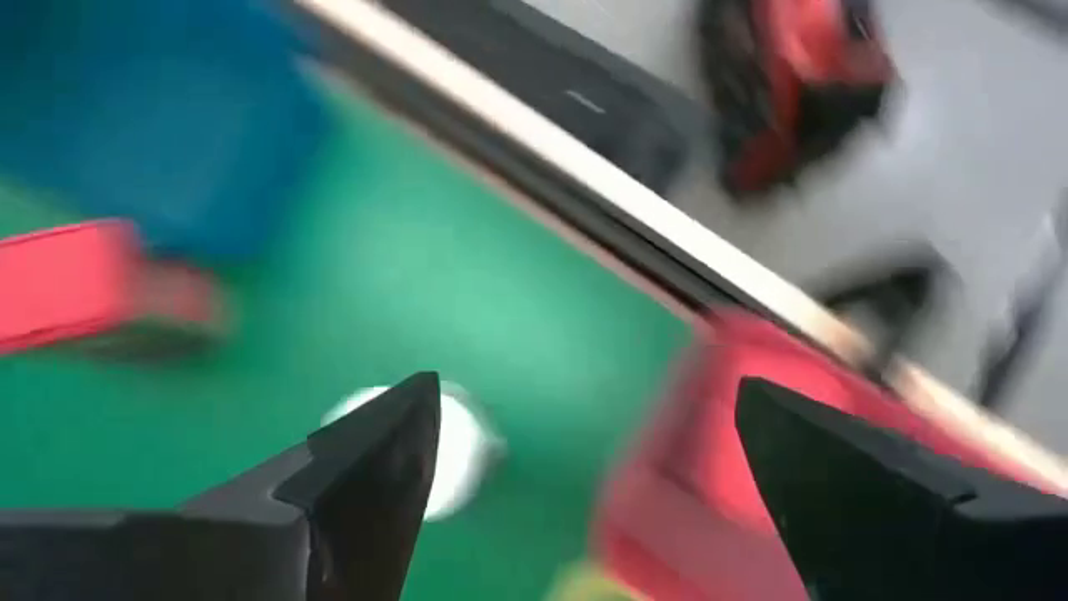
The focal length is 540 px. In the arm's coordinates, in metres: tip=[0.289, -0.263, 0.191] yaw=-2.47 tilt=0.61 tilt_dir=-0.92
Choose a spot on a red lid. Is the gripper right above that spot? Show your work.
Red lid: pixel (69, 266)
Spot straight below the gripper: (558, 425)
Gap right in the picture ≈ -0.205 m
Gap up in the picture ≈ 0.061 m
Picture right, in the arm's axes = (cos(yaw), sin(yaw)) = (cos(-2.47), sin(-2.47)) = (-0.783, -0.622)
Picture up, in the arm's axes = (-sin(yaw), cos(yaw)) = (0.622, -0.783)
Move = gap right * picture right + gap up * picture up = -0.205 * (-0.783, -0.622) + 0.061 * (0.622, -0.783) = (0.198, 0.080) m
Goal = tip + move = (0.289, -0.263) + (0.198, 0.080) = (0.487, -0.183) m
Distance to move = sqrt(0.198^2 + 0.080^2) = 0.214 m
Lined up (within 0.02 m)? 0.214 >= 0.02, so no
